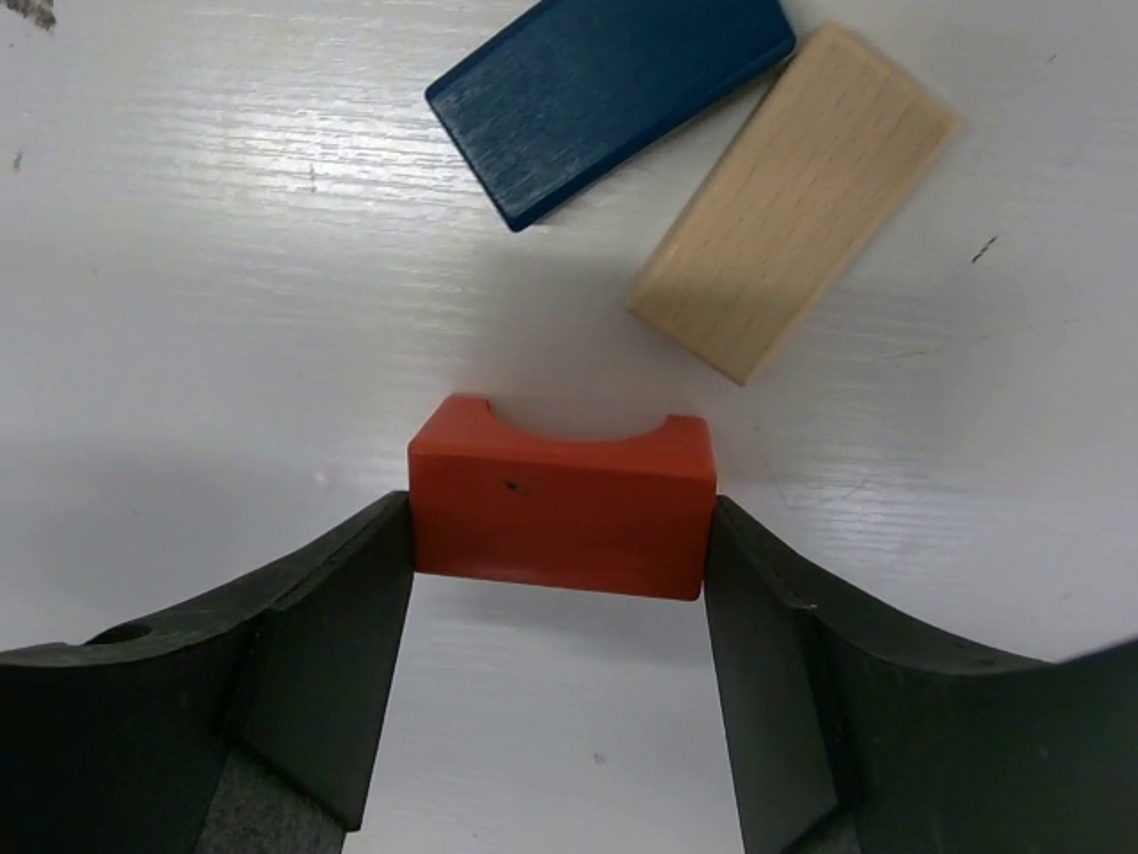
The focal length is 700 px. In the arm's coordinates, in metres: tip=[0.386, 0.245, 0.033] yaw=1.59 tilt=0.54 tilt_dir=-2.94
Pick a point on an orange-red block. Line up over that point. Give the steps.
Orange-red block: pixel (511, 506)
Going straight down, the gripper lands at: (557, 511)
Gap right in the picture ≈ -0.007 m
Gap up in the picture ≈ 0.007 m
Picture right, in the arm's axes = (cos(yaw), sin(yaw)) = (cos(1.59), sin(1.59)) = (-0.019, 1.000)
Picture up, in the arm's axes = (-sin(yaw), cos(yaw)) = (-1.000, -0.019)
Move = gap right × picture right + gap up × picture up = -0.007 × (-0.019, 1.000) + 0.007 × (-1.000, -0.019) = (-0.007, -0.007) m
New position = tip + move = (0.386, 0.245) + (-0.007, -0.007) = (0.379, 0.238) m
Distance to move = √((-0.007)² + (-0.007)²) = 0.010 m
Lined up to begin with (within 0.02 m)? 0.010 < 0.02, so yes
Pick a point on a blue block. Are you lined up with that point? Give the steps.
Blue block: pixel (582, 80)
Going straight down, the gripper lands at: (557, 511)
Gap right in the picture ≈ 0.006 m
Gap up in the picture ≈ 0.083 m
Picture right, in the arm's axes = (cos(yaw), sin(yaw)) = (cos(1.59), sin(1.59)) = (-0.019, 1.000)
Picture up, in the arm's axes = (-sin(yaw), cos(yaw)) = (-1.000, -0.019)
Move = gap right × picture right + gap up × picture up = 0.006 × (-0.019, 1.000) + 0.083 × (-1.000, -0.019) = (-0.083, 0.004) m
New position = tip + move = (0.386, 0.245) + (-0.083, 0.004) = (0.303, 0.249) m
Distance to move = √((-0.083)² + 0.004²) = 0.083 m
Lined up (within 0.02 m)? 0.083 ≥ 0.02, so no
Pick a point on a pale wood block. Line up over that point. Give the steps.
Pale wood block: pixel (843, 137)
Going straight down, the gripper lands at: (557, 511)
Gap right in the picture ≈ 0.051 m
Gap up in the picture ≈ 0.074 m
Picture right, in the arm's axes = (cos(yaw), sin(yaw)) = (cos(1.59), sin(1.59)) = (-0.019, 1.000)
Picture up, in the arm's axes = (-sin(yaw), cos(yaw)) = (-1.000, -0.019)
Move = gap right × picture right + gap up × picture up = 0.051 × (-0.019, 1.000) + 0.074 × (-1.000, -0.019) = (-0.075, 0.050) m
New position = tip + move = (0.386, 0.245) + (-0.075, 0.050) = (0.311, 0.295) m
Distance to move = √((-0.075)² + 0.050²) = 0.090 m
Lined up to begin with (within 0.02 m)? 0.090 ≥ 0.02, so no
